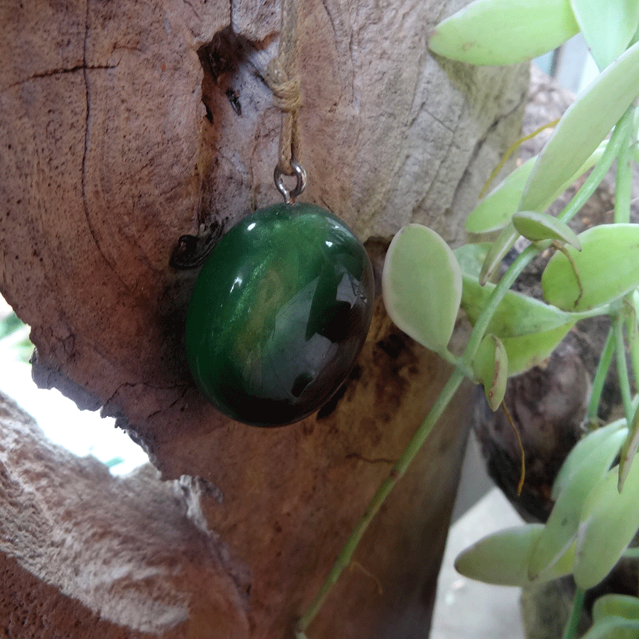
<question>In the actual world, the spot at pixel (531, 436) is how far from the metal jump ring @ (298, 185)?</question>
<answer>9.4 centimeters.</answer>
<question>In the actual world, the green leaf @ (573, 505) is how far from the green resin pendant @ (280, 314)?</question>
<answer>6.5 centimeters.</answer>
<question>In the actual world, the spot at pixel (308, 145) is how far from the spot at pixel (17, 334)?</question>
<answer>9.0 centimeters.</answer>
<question>Camera-to-green resin pendant @ (280, 314) range?</question>
<answer>13.2 centimeters.</answer>
<question>Is the spot at pixel (531, 436) in excess of 10 centimeters from the lens? (yes/no)</question>
<answer>Yes.</answer>
<question>Which is further into the scene, the spot at pixel (566, 397) or the green leaf @ (573, 505)?</question>
<answer>The spot at pixel (566, 397).</answer>
<question>How far from the camera would you say the metal jump ring is?</question>
<answer>14.4 centimeters.</answer>
<question>From where this photo was taken, how far away is the spot at pixel (308, 145)?</question>
<answer>15.5 centimeters.</answer>
